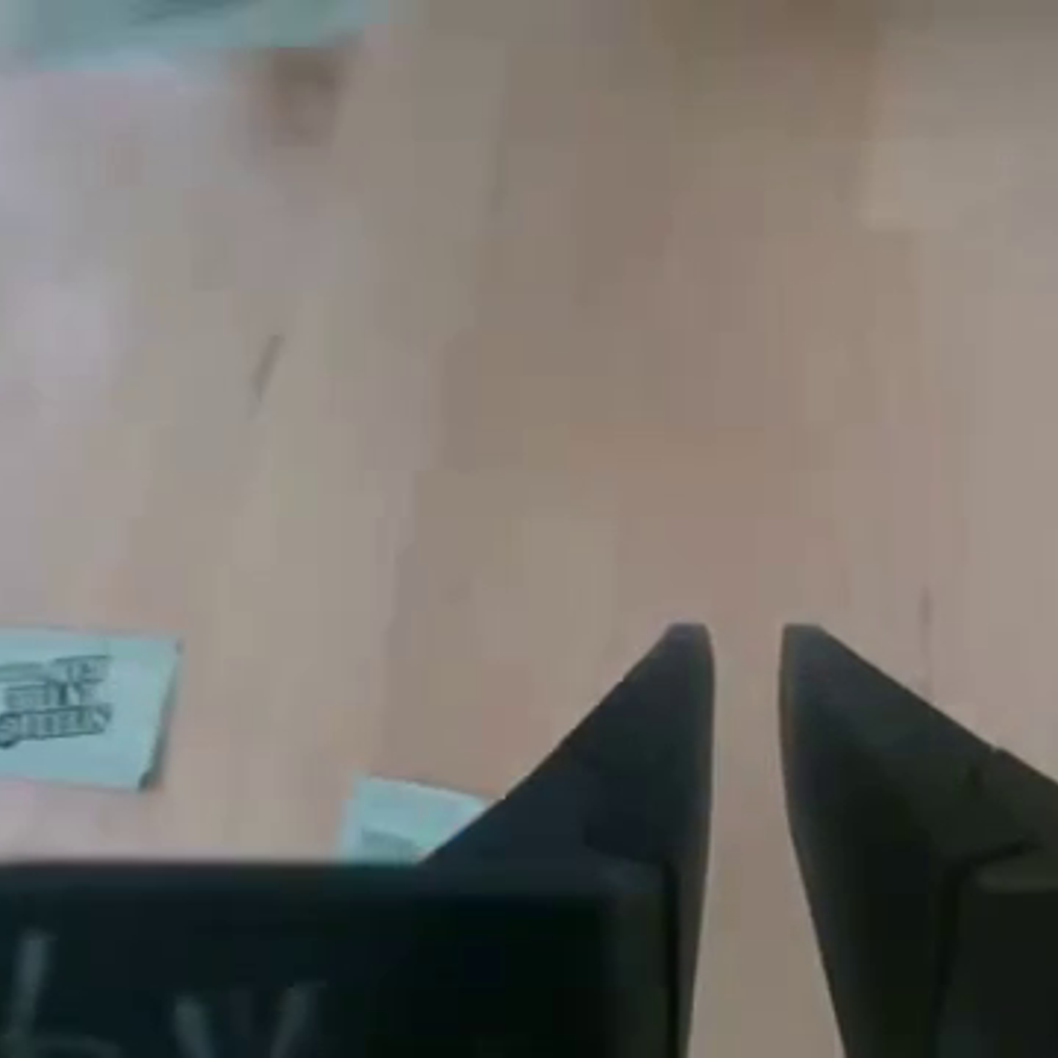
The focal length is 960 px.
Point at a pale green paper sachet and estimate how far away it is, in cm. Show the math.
Pixel: (63, 692)
Edge pixels: (52, 778), (65, 632)
Apparent size = √((65 - 52)² + (778 - 632)²) = 147 px
Actual size ≈ 3.4 cm
Depth = focal length · actual size / apparent size = 960 · 3.4 / 147 = 22.2 cm
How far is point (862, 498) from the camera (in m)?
0.200
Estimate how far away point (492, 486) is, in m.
0.219
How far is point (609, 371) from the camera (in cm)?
22.1
